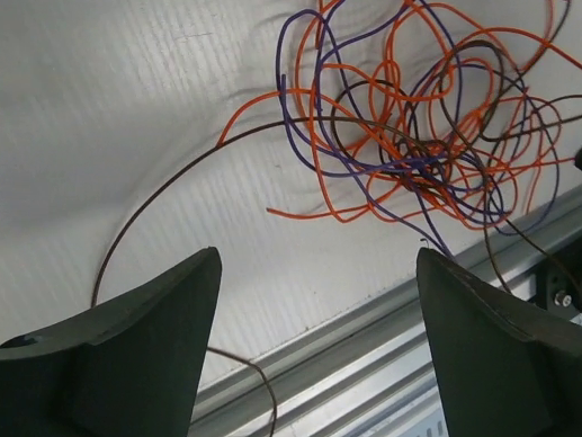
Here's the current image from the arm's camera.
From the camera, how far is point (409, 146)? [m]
~0.246 m
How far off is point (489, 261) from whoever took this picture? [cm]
~32.1 cm
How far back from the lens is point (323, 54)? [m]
~0.214 m
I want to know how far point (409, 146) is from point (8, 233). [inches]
~7.8 in
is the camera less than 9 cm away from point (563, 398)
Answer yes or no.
yes
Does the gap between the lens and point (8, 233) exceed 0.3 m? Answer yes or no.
no
